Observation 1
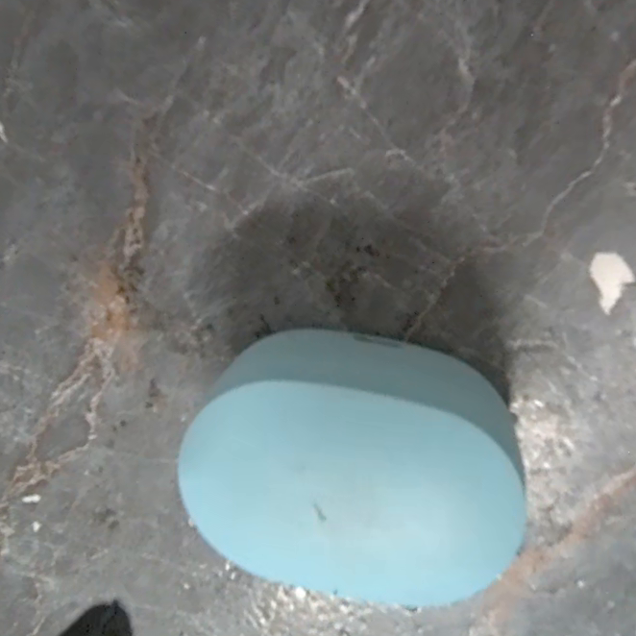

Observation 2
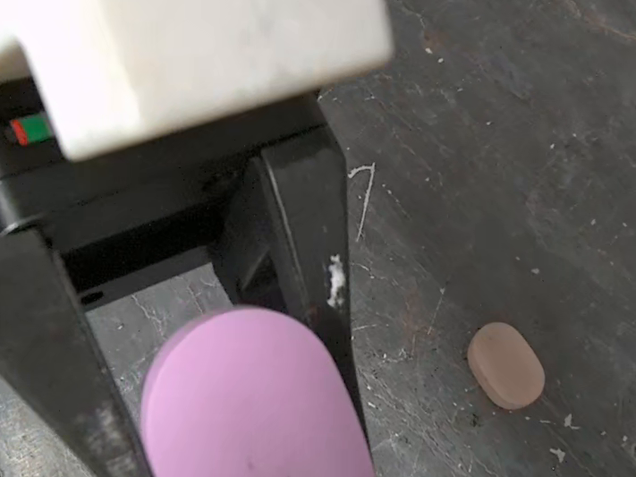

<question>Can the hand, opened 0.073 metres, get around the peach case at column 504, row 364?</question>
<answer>yes</answer>
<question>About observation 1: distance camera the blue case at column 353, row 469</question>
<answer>Estimated at 0.105 metres.</answer>
